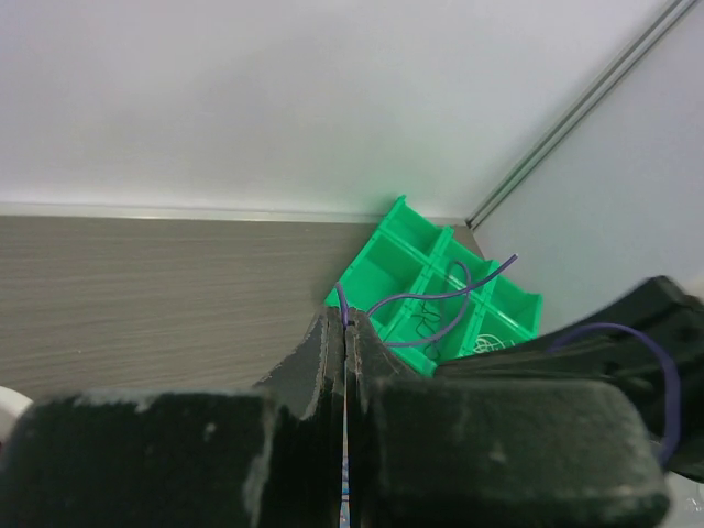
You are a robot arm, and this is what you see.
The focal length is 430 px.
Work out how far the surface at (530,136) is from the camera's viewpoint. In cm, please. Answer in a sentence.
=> Along the camera's viewing axis, the surface at (530,136) is 90.5 cm out.
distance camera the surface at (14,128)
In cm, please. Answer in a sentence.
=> Relative to the camera, the surface at (14,128) sits at a depth of 55.8 cm.
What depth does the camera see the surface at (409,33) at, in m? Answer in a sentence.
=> The distance from the camera to the surface at (409,33) is 0.619 m.
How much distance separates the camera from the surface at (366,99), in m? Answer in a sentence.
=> The depth of the surface at (366,99) is 0.695 m.
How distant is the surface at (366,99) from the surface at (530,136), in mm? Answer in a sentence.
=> The surface at (530,136) and the surface at (366,99) sit about 410 mm from each other.
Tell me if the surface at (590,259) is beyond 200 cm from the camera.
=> nope
